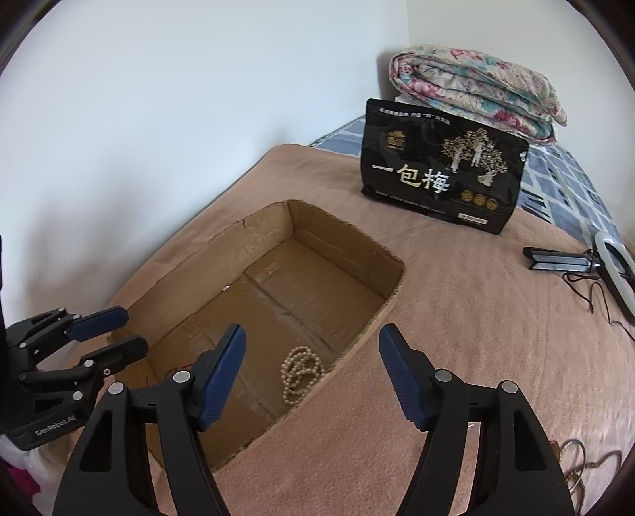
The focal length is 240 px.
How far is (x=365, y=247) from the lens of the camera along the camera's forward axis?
225 mm

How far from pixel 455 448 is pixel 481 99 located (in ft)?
3.377

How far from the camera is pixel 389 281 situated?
219 millimetres

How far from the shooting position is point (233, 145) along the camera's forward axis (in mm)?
402

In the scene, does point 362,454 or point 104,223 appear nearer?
point 362,454

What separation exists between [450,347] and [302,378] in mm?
143

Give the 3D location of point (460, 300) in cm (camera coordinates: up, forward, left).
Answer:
(-4.0, 23.0, -16.3)

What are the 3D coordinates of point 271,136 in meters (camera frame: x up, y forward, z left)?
(0.271, 0.469, 0.087)

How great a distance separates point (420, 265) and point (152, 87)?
1.438ft

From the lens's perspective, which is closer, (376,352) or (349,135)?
(376,352)

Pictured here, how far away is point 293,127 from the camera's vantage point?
0.509 meters

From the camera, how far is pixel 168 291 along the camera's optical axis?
0.220 meters

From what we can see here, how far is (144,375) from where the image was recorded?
7.34 inches

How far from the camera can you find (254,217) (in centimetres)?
26.3

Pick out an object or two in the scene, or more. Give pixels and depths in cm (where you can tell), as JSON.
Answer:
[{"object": "open cardboard box", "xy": [345, 230], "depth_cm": 23.5}, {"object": "black snack bag", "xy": [445, 167], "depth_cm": 27.1}, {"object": "pearl necklace", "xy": [300, 371]}, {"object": "stand", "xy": [587, 262]}]

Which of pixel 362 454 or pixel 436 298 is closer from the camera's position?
pixel 362 454

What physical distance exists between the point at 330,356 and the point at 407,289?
111 mm

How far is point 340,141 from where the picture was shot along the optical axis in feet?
1.854
